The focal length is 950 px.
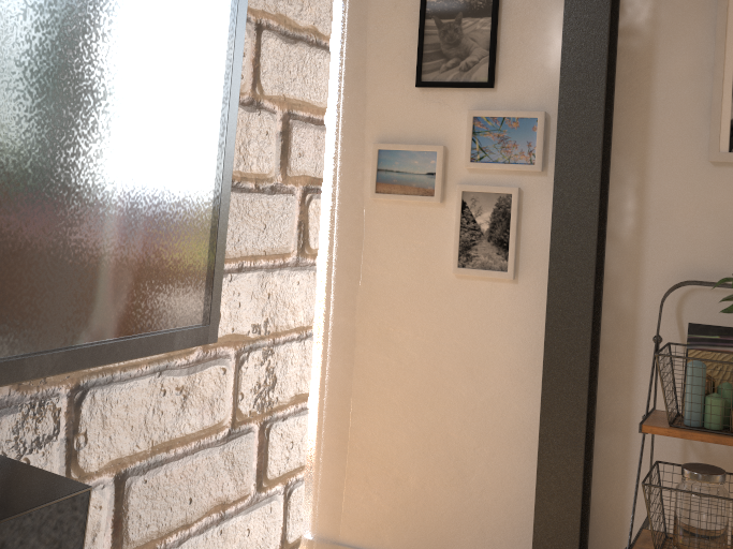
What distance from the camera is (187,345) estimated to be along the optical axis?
0.65 metres

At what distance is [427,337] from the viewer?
307 centimetres

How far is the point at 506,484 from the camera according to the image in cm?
299

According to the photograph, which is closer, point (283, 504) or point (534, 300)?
point (283, 504)

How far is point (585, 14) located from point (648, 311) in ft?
2.87

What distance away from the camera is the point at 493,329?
298 centimetres

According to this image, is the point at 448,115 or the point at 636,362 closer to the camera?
the point at 636,362

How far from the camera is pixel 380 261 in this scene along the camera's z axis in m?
3.13

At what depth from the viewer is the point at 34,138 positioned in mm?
501

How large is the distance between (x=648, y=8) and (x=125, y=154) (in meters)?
2.46

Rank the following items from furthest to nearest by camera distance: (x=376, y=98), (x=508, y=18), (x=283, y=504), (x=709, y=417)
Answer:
(x=376, y=98) > (x=508, y=18) > (x=709, y=417) > (x=283, y=504)

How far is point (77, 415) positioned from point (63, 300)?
148mm

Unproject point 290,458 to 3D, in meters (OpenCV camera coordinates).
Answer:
(-0.07, 0.18, 0.94)

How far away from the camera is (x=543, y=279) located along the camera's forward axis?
290 cm

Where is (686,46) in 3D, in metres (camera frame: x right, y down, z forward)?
(0.92, -0.65, 2.68)

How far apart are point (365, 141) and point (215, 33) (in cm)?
251

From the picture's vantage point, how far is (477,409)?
9.88ft

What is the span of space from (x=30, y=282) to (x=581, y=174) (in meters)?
2.30

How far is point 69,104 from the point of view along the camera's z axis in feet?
1.71

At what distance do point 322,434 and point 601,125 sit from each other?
1346 millimetres

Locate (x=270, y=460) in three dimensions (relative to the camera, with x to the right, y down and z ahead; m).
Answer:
(-0.09, 0.17, 0.90)

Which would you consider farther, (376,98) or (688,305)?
(376,98)

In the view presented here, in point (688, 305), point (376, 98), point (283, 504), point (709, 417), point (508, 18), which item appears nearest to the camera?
point (283, 504)
